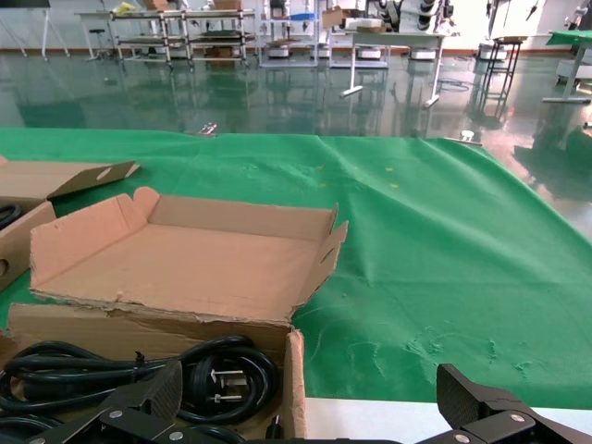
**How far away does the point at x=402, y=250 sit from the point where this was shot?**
around 39.7 cm

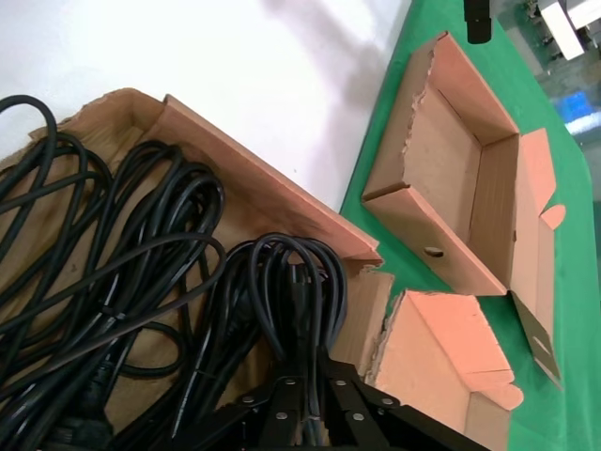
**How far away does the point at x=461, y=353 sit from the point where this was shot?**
around 33.6 cm

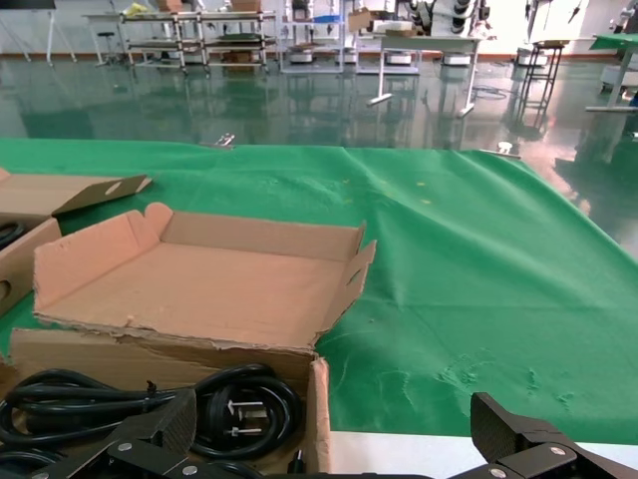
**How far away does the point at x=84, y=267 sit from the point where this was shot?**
around 35.3 cm

